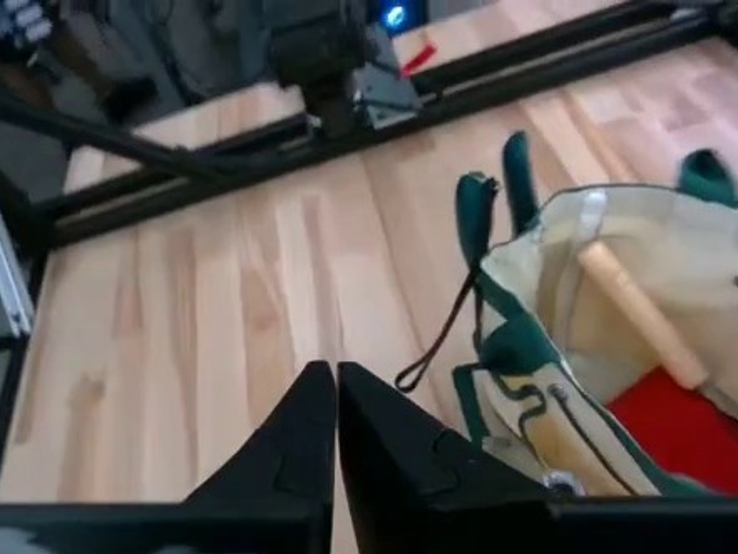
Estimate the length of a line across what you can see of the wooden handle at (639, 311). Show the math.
Real size: about 9.4 cm
Edge pixels: (586, 246), (701, 386)
Apparent size = sqrt((701 - 586)^2 + (386 - 246)^2) = 181 px
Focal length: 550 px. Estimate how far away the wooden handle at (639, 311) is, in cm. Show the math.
Distance from the camera = focal length * real size / apparent size = 550 * 9.4 / 181 = 28.6 cm
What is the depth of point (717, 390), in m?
0.282
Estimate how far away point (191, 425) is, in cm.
43.6
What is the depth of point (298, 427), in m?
0.076
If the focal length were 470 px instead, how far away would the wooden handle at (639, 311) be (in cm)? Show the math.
Distance from the camera = focal length * real size / apparent size = 470 * 9.4 / 181 = 24.4 cm
